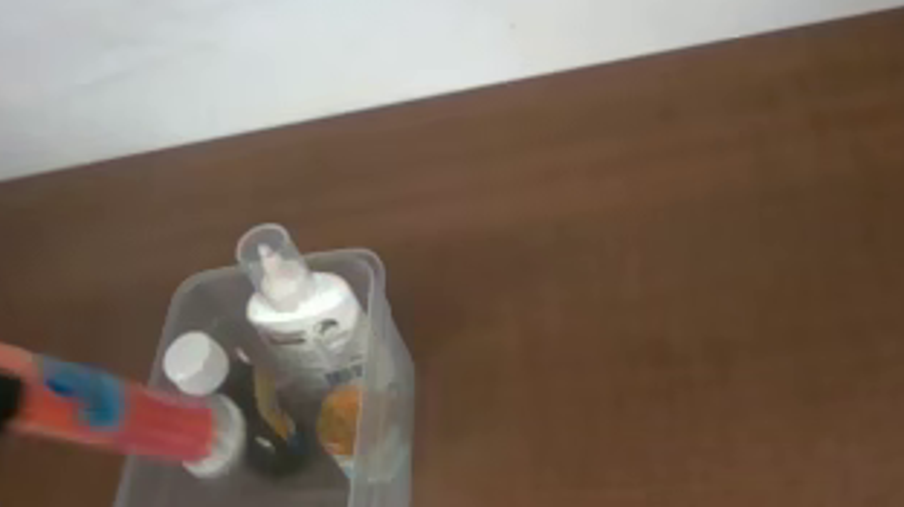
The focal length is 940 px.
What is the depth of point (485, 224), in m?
0.663
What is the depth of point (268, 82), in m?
0.763
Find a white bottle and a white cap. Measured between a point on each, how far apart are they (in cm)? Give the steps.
White bottle: at (302, 305), depth ≈ 52.6 cm
White cap: at (192, 357), depth ≈ 50.3 cm
Difference in the image plane ≈ 6.1 cm
Depth difference = 52.6 - 50.3 = 2.3 cm
Total distance = √(difference in the image plane² + depth difference²) = √(6.1² + 2.3²) = 6.5 cm
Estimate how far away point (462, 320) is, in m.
0.613
